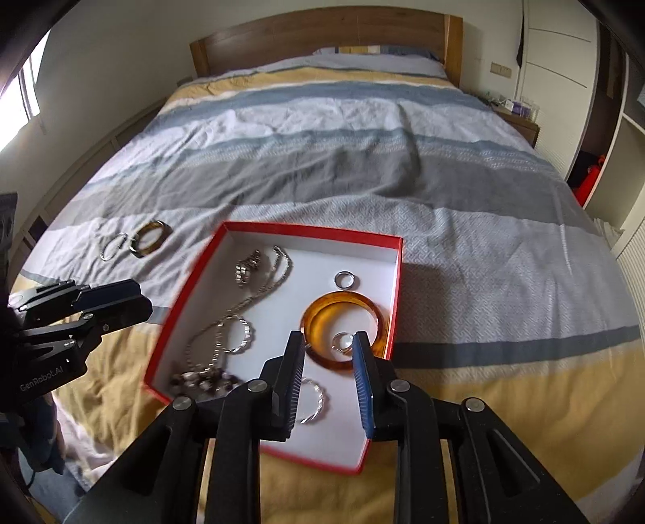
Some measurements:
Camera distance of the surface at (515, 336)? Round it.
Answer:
Its depth is about 7 inches.
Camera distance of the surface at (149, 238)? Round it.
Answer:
Its depth is about 13 inches.
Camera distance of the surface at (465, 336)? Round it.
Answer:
Its depth is about 8 inches.
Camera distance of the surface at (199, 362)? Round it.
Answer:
Its depth is about 8 inches.
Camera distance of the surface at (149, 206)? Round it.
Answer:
Its depth is about 15 inches.
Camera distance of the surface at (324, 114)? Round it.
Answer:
Its depth is about 22 inches.
